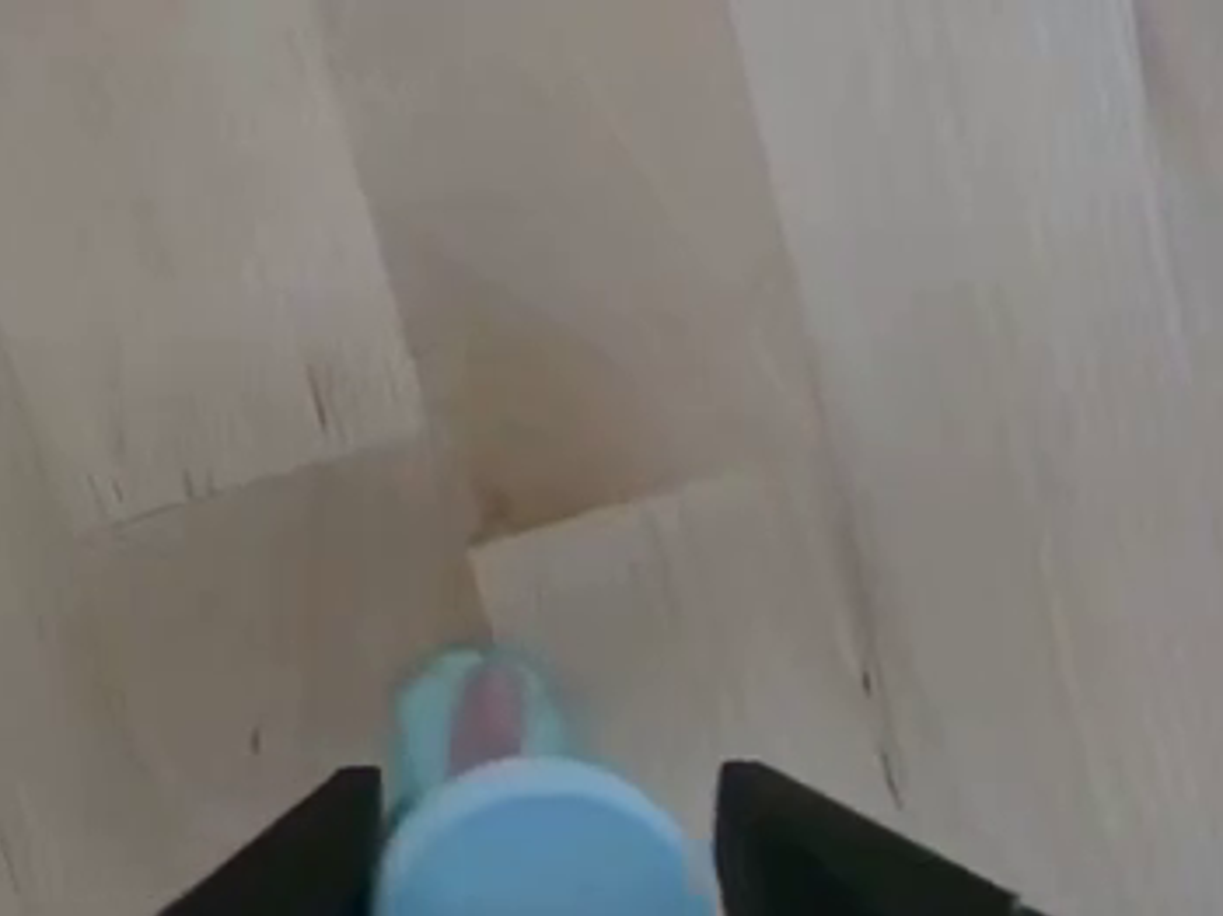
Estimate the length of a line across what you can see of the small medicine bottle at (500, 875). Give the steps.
True size: about 2.4 cm
Opposite edges: (379, 875), (711, 875)
Size in pixels = 711 - 379 = 332 px
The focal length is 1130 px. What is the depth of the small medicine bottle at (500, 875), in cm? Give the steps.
Distance = focal length * true size / size in pixels = 1130 * 2.4 / 332 = 8.2 cm
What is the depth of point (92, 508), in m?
0.139
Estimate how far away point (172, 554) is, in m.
0.140
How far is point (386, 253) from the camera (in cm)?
13.4
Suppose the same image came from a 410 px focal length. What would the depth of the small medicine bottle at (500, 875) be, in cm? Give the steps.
Distance = focal length * true size / size in pixels = 410 * 2.4 / 332 = 3.0 cm
